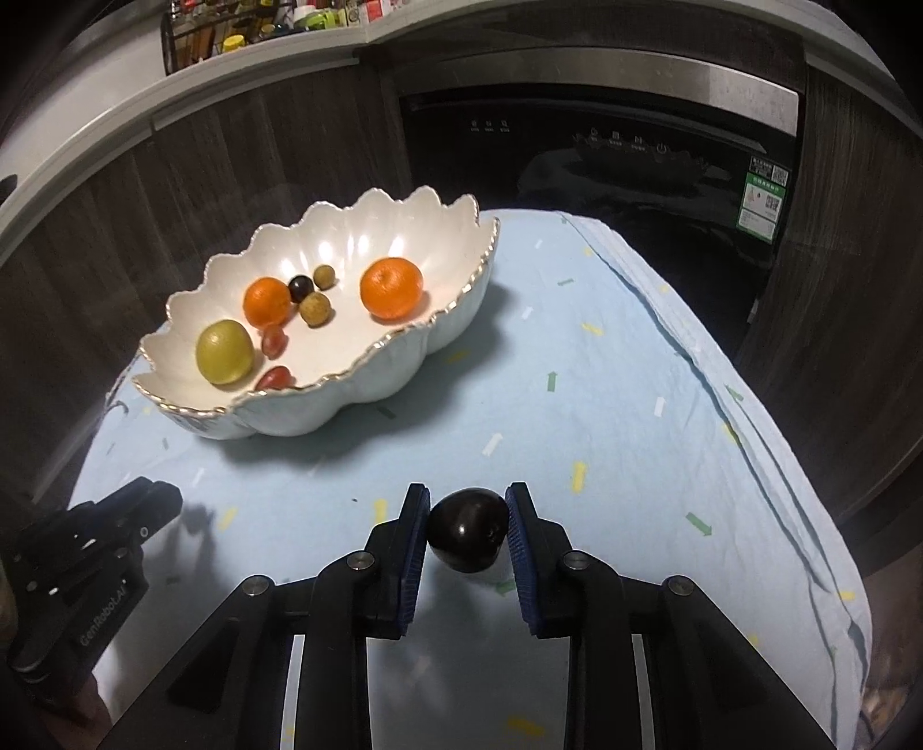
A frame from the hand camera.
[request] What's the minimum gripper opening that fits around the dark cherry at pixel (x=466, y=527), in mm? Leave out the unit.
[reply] 24
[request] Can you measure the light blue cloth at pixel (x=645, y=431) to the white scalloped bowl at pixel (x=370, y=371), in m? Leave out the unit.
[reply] 0.141
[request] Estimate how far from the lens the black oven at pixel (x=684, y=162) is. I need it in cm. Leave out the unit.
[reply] 25.8
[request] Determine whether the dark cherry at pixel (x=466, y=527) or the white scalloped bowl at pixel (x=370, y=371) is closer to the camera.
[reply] dark cherry
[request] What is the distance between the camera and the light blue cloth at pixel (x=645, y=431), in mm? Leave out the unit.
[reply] 171
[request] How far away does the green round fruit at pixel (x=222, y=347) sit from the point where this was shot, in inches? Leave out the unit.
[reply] 8.0
